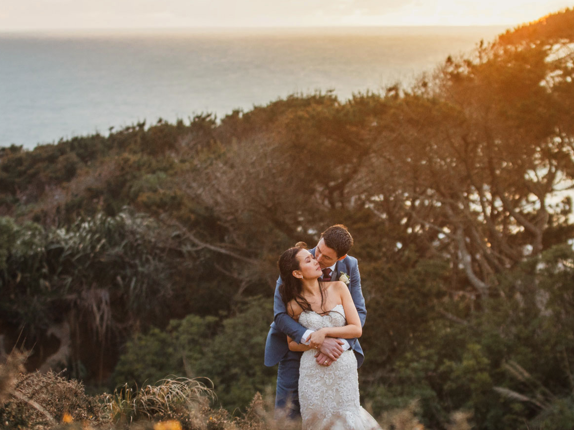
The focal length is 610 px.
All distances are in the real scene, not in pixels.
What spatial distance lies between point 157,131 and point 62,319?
1227 centimetres

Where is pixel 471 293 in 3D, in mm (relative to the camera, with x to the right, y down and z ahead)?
(4085, 1739, 13160)

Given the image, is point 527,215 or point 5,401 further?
point 527,215

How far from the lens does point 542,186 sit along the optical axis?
44.6 ft

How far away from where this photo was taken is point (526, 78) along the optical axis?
39.1ft

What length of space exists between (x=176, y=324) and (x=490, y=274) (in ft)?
21.6

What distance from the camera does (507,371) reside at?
795 cm

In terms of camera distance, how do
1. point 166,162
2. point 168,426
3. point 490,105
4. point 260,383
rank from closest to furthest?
point 168,426
point 260,383
point 490,105
point 166,162

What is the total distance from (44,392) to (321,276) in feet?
8.14

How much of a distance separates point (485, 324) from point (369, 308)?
1.74 metres

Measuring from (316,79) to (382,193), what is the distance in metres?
63.1

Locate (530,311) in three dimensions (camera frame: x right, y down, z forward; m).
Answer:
(3.62, 1.44, 8.75)

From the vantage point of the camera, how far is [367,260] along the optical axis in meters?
10.9

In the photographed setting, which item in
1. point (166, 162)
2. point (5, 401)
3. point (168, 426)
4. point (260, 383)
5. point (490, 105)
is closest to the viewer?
point (168, 426)

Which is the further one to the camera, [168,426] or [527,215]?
[527,215]

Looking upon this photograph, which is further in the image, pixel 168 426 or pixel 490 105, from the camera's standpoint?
pixel 490 105

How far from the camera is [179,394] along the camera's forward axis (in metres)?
5.17

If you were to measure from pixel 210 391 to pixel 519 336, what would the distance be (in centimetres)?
469

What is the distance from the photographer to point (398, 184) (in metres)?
12.5

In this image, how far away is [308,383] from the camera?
415cm

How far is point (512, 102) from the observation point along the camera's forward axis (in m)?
12.0

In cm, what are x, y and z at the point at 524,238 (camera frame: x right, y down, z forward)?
(573, 57, 1432)

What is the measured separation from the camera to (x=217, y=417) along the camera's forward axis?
4.28 meters
